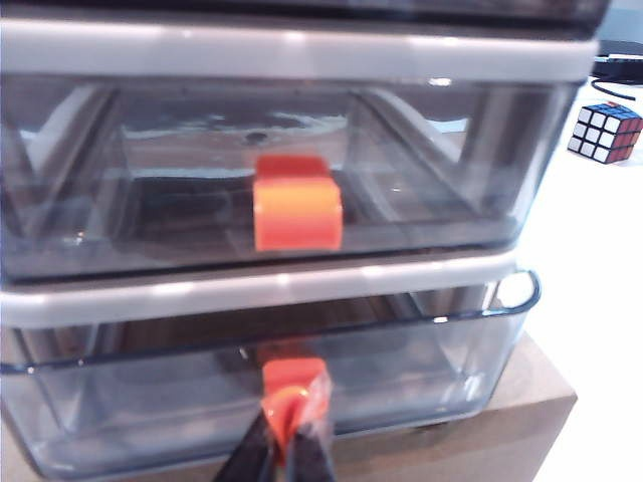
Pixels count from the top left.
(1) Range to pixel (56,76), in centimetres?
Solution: 8 centimetres
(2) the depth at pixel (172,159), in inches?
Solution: 4 inches
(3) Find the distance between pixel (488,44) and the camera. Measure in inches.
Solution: 3 inches
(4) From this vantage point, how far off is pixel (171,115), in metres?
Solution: 0.09 metres
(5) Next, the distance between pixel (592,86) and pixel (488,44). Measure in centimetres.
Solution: 103 centimetres
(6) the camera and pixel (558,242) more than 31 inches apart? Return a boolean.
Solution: False
